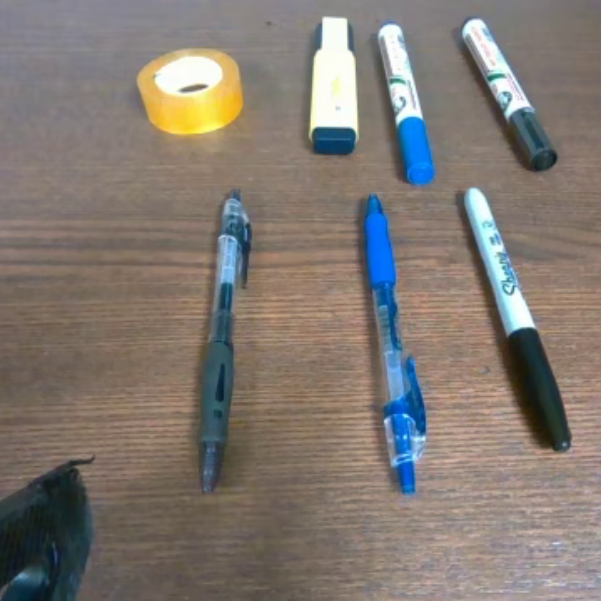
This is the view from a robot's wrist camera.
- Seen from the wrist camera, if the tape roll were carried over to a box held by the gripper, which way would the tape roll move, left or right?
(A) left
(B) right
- (B)
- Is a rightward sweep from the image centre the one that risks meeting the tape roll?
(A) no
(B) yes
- (A)
